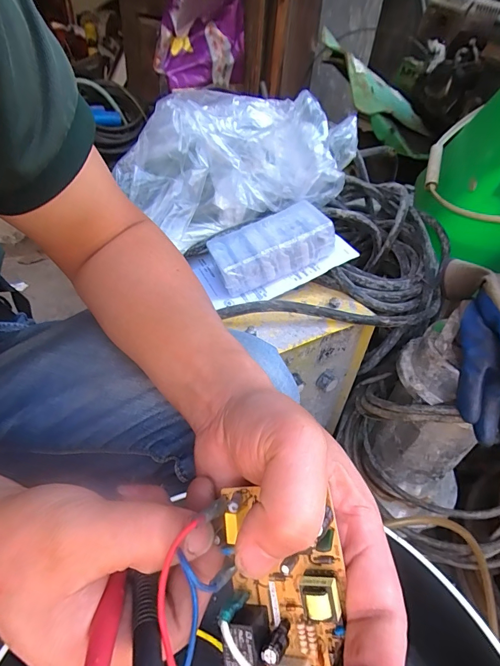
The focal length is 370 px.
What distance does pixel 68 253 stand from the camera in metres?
0.294

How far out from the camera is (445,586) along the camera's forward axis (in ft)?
0.716

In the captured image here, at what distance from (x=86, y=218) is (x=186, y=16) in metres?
1.333

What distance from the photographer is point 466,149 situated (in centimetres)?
60.9

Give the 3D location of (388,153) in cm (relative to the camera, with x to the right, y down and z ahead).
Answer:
(31.6, -41.1, 84.6)

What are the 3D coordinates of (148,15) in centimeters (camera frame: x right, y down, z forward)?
(-42.9, -133.8, 156.1)

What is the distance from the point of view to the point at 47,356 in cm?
34.8

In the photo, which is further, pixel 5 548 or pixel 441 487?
pixel 441 487

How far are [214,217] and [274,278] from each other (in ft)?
0.443

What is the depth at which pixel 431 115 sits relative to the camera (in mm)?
908

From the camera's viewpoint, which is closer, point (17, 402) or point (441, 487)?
point (17, 402)

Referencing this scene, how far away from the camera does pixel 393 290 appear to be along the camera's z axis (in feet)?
1.685

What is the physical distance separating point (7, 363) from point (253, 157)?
1.326ft

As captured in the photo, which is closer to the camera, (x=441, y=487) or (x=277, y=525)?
(x=277, y=525)

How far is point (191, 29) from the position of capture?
1271 millimetres

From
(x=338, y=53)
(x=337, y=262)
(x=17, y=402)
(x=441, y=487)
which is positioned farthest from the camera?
(x=338, y=53)

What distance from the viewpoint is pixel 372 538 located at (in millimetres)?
154

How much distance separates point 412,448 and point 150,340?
15.94 inches

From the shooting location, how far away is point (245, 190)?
488 mm

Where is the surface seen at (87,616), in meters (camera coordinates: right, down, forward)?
(-0.064, 0.111, 0.145)

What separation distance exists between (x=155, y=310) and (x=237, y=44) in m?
1.805

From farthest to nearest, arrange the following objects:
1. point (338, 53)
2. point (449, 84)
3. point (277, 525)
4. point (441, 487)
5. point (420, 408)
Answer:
point (338, 53), point (449, 84), point (441, 487), point (420, 408), point (277, 525)

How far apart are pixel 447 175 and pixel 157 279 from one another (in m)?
0.587
